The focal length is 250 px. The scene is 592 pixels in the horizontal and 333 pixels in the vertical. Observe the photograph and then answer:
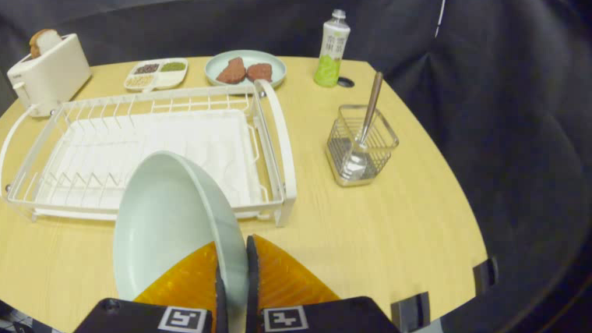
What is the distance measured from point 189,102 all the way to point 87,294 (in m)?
0.457

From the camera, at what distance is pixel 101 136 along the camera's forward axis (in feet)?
1.189

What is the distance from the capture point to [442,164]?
491 millimetres

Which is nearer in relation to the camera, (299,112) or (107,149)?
(107,149)

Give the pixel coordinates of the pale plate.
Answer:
[169, 220]

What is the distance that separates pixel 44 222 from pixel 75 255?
0.095 m

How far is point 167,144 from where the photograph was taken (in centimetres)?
38.5

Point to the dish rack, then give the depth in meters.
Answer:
(146, 146), 0.373 meters

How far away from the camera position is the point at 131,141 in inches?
14.62

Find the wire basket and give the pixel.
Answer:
(361, 143)

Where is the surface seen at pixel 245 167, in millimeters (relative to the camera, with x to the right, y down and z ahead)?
(-78, 2, 388)

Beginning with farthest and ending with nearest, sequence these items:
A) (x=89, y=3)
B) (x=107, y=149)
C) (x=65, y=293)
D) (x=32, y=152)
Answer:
(x=89, y=3), (x=107, y=149), (x=32, y=152), (x=65, y=293)

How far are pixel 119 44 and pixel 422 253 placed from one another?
39.49 inches

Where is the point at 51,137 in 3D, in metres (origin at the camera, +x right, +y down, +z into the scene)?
(-0.502, -0.054, 0.333)

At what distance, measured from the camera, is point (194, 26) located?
0.611 metres

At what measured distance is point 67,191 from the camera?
27.9cm

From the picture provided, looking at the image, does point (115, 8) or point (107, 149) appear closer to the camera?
point (107, 149)

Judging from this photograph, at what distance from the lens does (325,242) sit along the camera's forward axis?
1.062ft

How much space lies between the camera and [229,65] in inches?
23.14

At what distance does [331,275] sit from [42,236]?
42.6 cm
